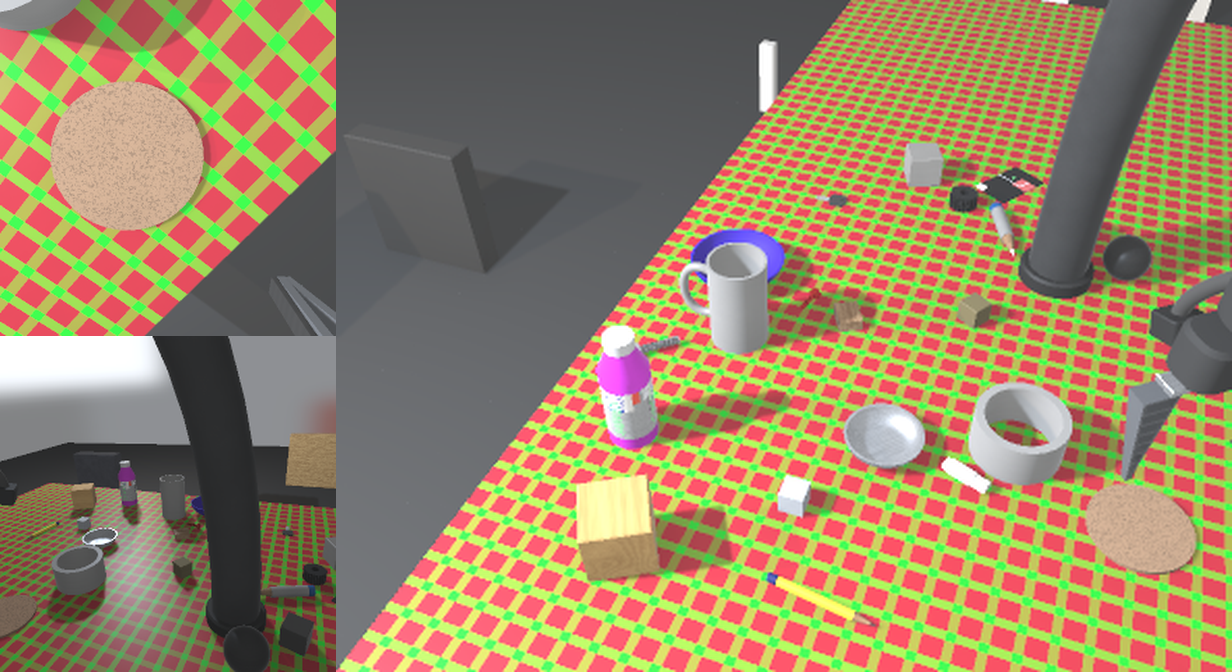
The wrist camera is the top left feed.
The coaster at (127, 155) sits 114 millimeters from the gripper's fingertips.
